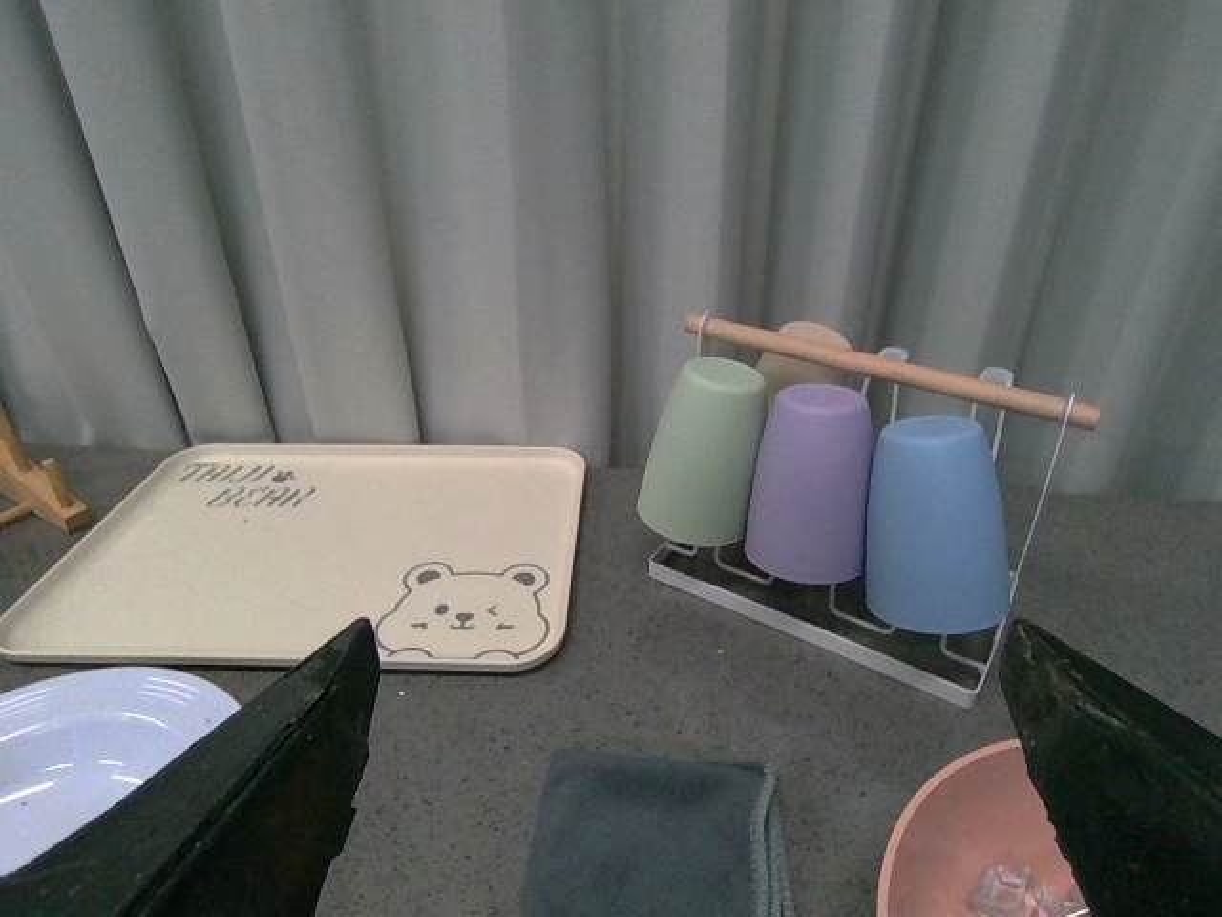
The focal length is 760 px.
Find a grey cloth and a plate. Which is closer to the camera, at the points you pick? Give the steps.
Grey cloth: at (659, 837), depth ≈ 36.4 cm
Plate: at (86, 747), depth ≈ 41.8 cm
Depths: 36.4 < 41.8
Answer: grey cloth
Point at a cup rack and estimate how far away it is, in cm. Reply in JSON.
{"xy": [894, 360], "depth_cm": 45.2}
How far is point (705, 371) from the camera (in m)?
0.47
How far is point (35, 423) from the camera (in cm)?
73.4
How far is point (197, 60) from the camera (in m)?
0.56
